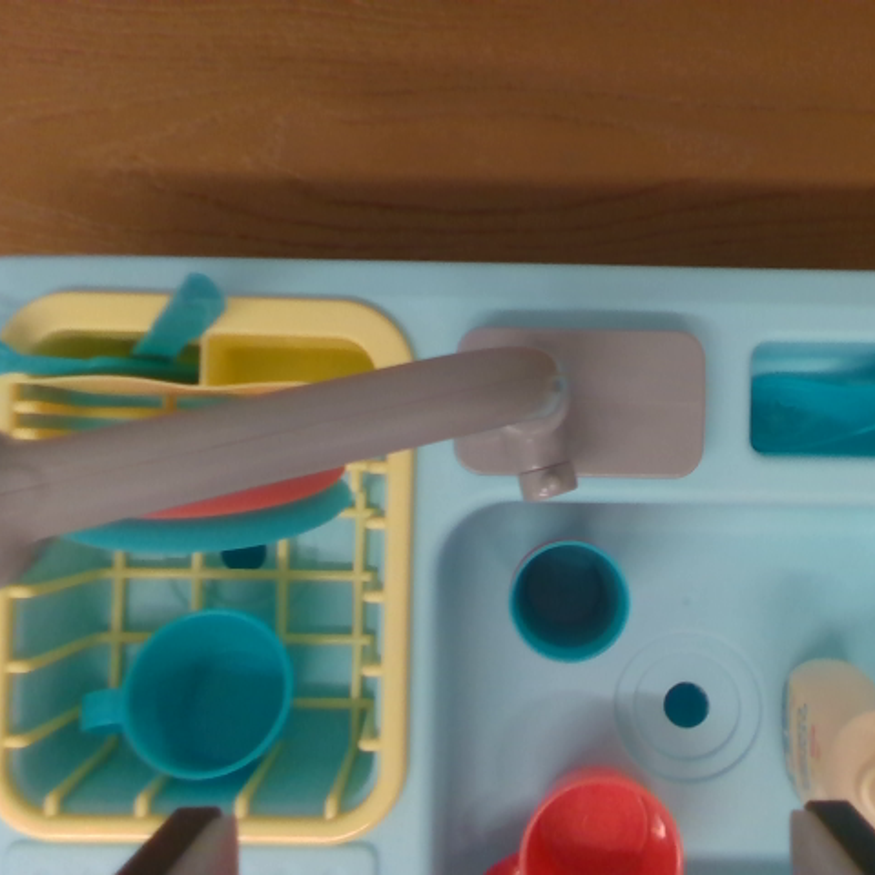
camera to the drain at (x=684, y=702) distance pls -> 44.6 cm
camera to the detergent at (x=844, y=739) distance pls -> 36.8 cm
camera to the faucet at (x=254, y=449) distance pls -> 21.4 cm
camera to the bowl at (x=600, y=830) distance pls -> 44.1 cm
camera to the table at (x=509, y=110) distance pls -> 48.7 cm
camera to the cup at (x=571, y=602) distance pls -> 43.1 cm
